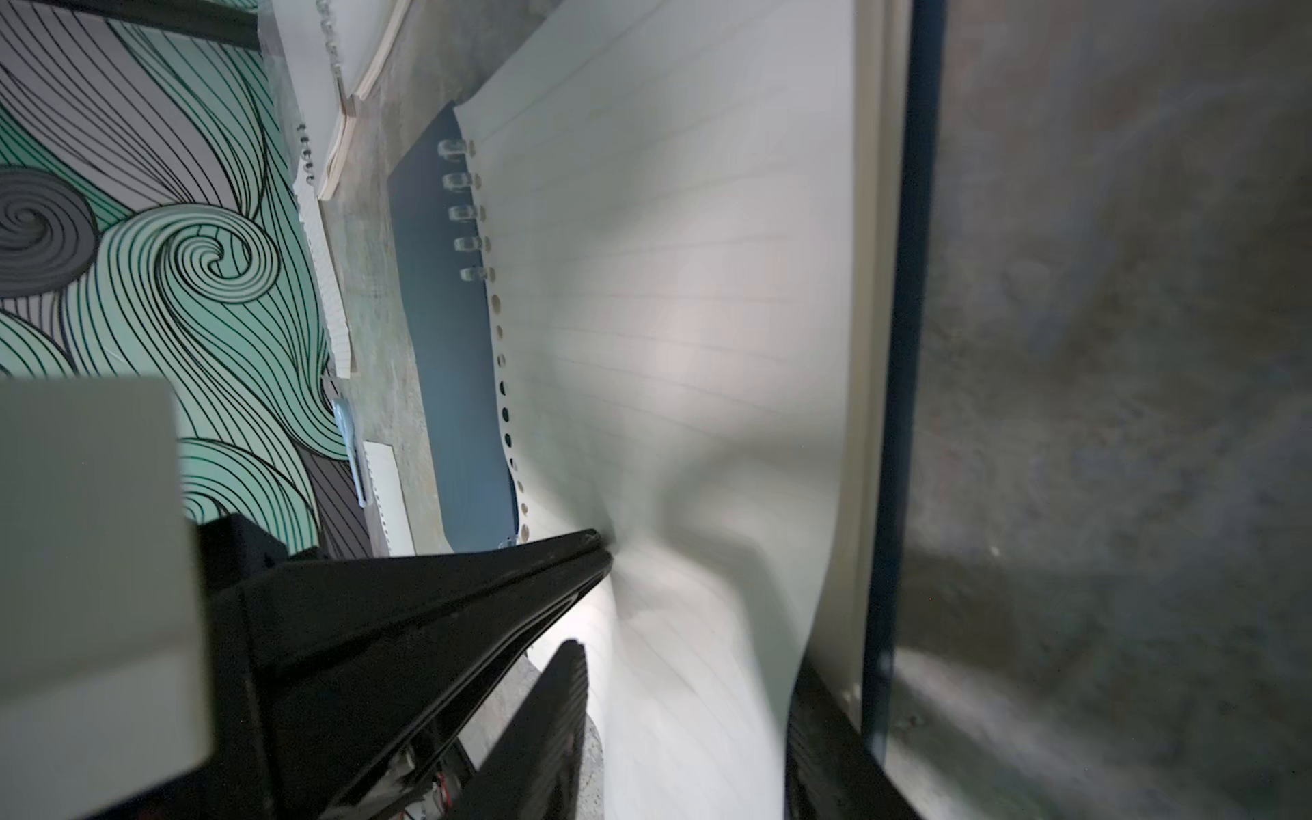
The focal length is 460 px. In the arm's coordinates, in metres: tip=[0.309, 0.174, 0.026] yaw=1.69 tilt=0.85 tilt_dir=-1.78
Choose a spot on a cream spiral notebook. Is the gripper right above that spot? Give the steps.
Cream spiral notebook: pixel (685, 134)
Where the gripper would land: (722, 628)
Error right in the image ≈ -0.006 m
Error up in the image ≈ 0.096 m
Image right, in the arm's axes = (cos(yaw), sin(yaw)) = (cos(1.69), sin(1.69)) = (-0.119, 0.993)
Image up, in the arm's axes = (-sin(yaw), cos(yaw)) = (-0.993, -0.119)
Move = error right × image right + error up × image up = -0.006 × (-0.119, 0.993) + 0.096 × (-0.993, -0.119) = (-0.095, -0.017) m
New position = tip + move = (0.309, 0.174) + (-0.095, -0.017) = (0.214, 0.157) m
Length of the move = √((-0.095)² + (-0.017)²) = 0.097 m
Lined up (within 0.02 m)? 0.097 ≥ 0.02, so no
